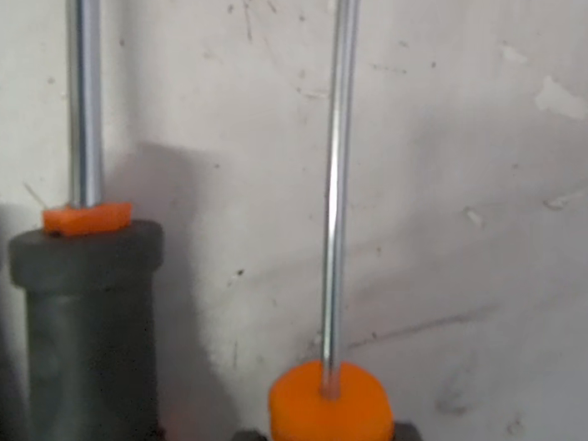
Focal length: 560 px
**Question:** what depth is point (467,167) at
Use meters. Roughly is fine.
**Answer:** 0.10 m

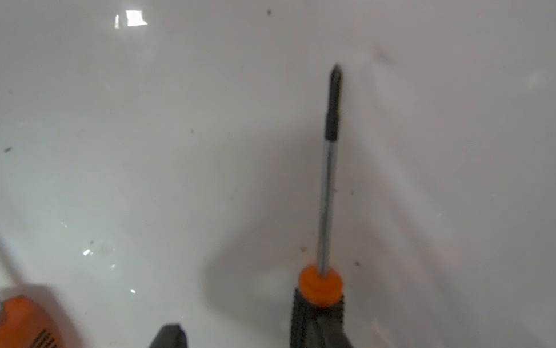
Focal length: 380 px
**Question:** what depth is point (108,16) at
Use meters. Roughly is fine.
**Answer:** 0.08 m

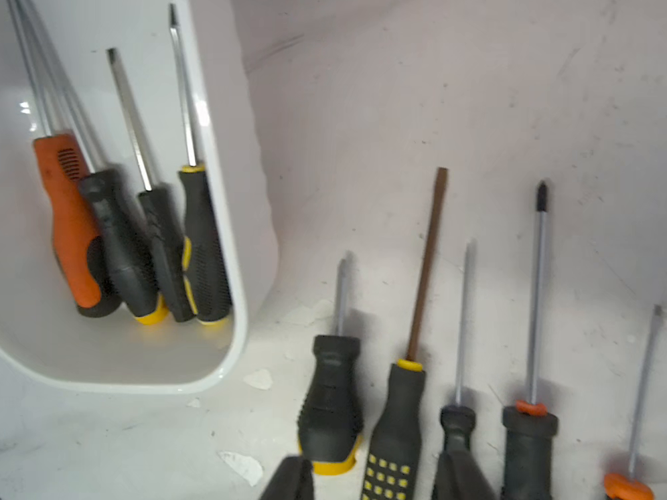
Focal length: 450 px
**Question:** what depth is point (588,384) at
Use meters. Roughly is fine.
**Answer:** 0.21 m

